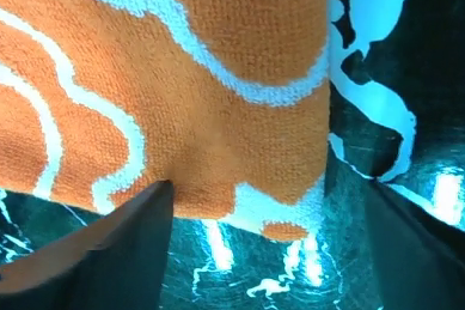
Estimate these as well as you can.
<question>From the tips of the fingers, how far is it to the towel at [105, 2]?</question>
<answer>It's 7.4 cm.</answer>
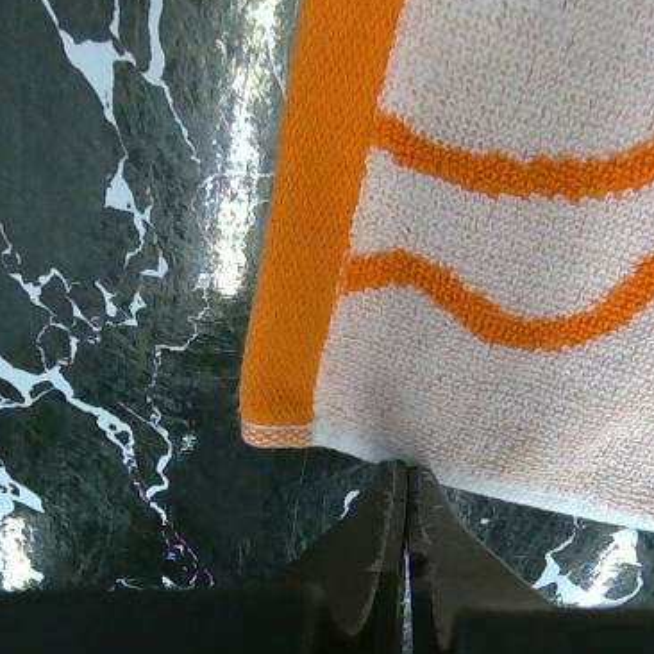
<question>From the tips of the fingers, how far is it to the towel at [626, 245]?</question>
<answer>It's 6.6 cm.</answer>
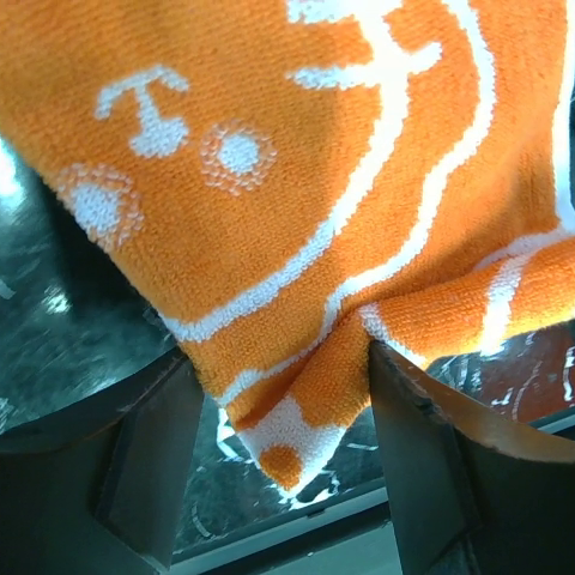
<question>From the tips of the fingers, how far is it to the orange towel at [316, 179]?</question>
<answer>It's 5.8 cm.</answer>
